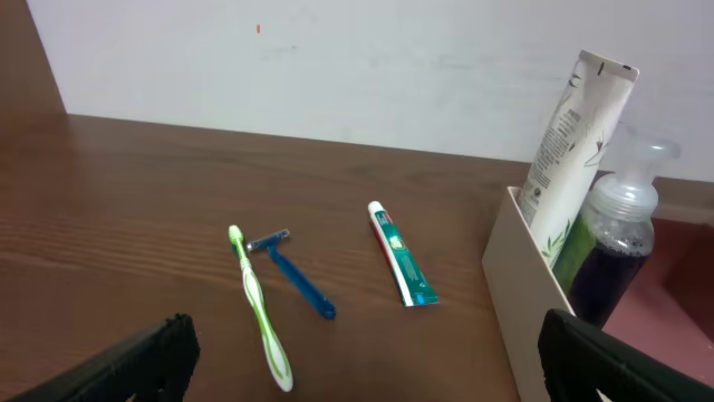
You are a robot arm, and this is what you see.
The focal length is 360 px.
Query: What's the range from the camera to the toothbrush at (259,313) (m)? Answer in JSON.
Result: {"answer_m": 0.29}
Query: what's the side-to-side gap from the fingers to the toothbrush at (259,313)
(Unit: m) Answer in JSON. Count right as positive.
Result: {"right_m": -0.08}
